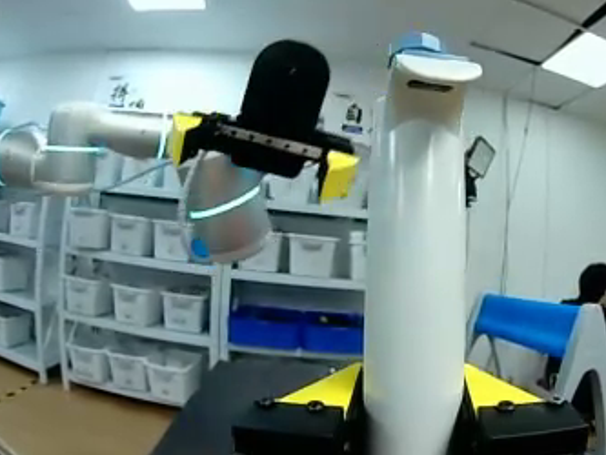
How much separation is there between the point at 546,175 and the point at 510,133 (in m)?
0.496

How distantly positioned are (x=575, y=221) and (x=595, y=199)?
1.166ft

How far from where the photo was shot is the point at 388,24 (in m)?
2.292

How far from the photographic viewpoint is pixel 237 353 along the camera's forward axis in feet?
7.707

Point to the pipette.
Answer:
[415, 312]

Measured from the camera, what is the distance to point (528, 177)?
9.148ft

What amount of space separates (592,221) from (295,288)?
2676 mm

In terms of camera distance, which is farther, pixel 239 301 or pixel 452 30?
pixel 239 301

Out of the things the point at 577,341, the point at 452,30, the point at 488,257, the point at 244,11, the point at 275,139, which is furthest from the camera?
the point at 488,257

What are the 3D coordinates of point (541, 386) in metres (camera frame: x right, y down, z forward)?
(1.666, 1.201, 2.236)

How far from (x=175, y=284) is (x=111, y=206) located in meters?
0.758

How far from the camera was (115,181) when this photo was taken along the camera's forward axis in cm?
232.5

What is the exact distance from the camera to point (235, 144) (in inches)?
12.07

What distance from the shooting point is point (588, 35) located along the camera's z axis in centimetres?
171.7

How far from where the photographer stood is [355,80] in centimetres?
288.0

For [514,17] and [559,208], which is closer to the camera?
[514,17]

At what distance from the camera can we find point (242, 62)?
9.526 feet

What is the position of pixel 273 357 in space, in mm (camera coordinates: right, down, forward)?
(-214, 807, 2340)
